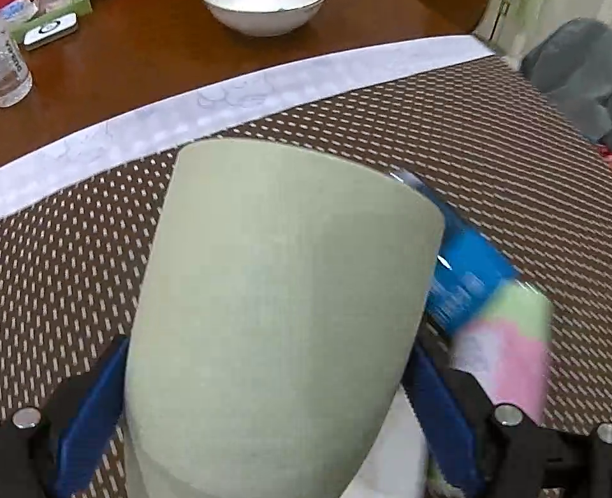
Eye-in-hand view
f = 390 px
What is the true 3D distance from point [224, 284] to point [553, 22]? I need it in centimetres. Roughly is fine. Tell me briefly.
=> The distance of point [224, 284] from point [553, 22] is about 233 cm.
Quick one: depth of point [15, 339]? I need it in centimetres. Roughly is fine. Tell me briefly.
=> The depth of point [15, 339] is 25 cm.
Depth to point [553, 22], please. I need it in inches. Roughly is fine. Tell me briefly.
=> From where the picture was taken, point [553, 22] is about 60 in away.
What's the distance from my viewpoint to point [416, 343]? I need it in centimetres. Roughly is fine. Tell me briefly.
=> Relative to the camera, point [416, 343] sits at a depth of 10 cm.
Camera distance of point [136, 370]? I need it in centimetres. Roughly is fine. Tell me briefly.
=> Point [136, 370] sits 9 cm from the camera.
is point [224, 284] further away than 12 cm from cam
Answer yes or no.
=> No
